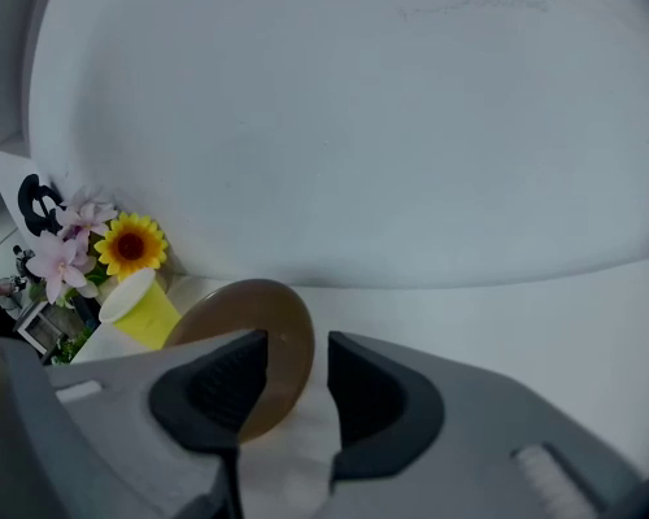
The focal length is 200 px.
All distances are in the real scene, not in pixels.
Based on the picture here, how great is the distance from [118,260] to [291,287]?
21.3 centimetres

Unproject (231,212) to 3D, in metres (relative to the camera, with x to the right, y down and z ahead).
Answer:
(-0.085, -0.043, 0.163)

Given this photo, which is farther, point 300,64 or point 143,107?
point 143,107

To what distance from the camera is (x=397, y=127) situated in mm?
95

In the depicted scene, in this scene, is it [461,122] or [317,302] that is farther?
[317,302]

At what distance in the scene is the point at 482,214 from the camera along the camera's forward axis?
11.7 cm

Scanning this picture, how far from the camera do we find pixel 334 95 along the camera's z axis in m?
0.09

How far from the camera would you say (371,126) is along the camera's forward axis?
0.10 m

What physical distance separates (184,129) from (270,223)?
0.360 ft

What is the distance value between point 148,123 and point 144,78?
43 millimetres

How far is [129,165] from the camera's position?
5.80 inches

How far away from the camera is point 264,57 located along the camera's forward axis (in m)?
0.08

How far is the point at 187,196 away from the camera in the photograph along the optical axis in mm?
162

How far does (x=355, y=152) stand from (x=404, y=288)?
123 millimetres

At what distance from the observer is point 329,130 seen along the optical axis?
10.3 centimetres

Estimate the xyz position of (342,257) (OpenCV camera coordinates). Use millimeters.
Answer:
(15, -2, 170)

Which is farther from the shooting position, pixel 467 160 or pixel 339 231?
pixel 339 231

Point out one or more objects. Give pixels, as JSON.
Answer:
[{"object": "bowl", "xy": [270, 331]}]
